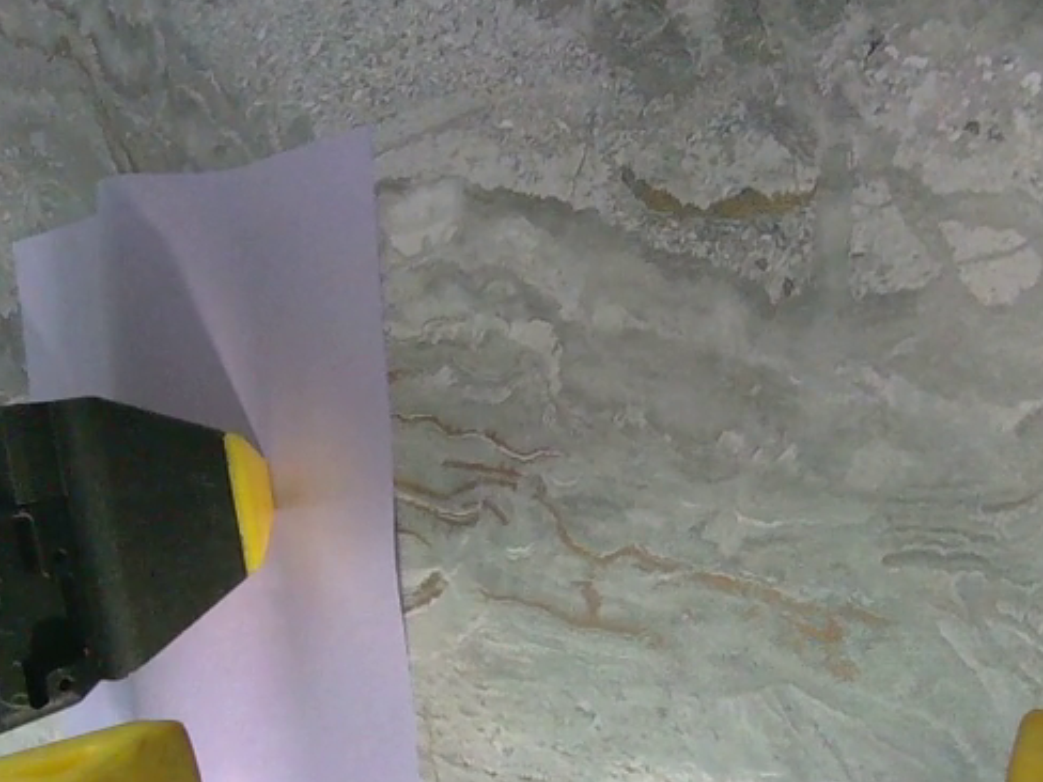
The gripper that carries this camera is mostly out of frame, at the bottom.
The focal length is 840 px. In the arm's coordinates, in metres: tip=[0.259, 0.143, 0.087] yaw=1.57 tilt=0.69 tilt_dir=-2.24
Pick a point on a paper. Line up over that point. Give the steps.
Paper: pixel (212, 300)
Where the gripper would land: (820, 616)
Gap right in the picture ≈ -0.177 m
Gap up in the picture ≈ 0.075 m
Picture right, in the arm's axes = (cos(yaw), sin(yaw)) = (cos(1.57), sin(1.57)) = (0.001, 1.000)
Picture up, in the arm's axes = (-sin(yaw), cos(yaw)) = (-1.000, 0.001)
Move = gap right × picture right + gap up × picture up = -0.177 × (0.001, 1.000) + 0.075 × (-1.000, 0.001) = (-0.075, -0.177) m
New position = tip + move = (0.259, 0.143) + (-0.075, -0.177) = (0.184, -0.034) m
Length of the move = √((-0.075)² + (-0.177)²) = 0.192 m
Lined up before the move (within 0.02 m)? 0.192 ≥ 0.02, so no
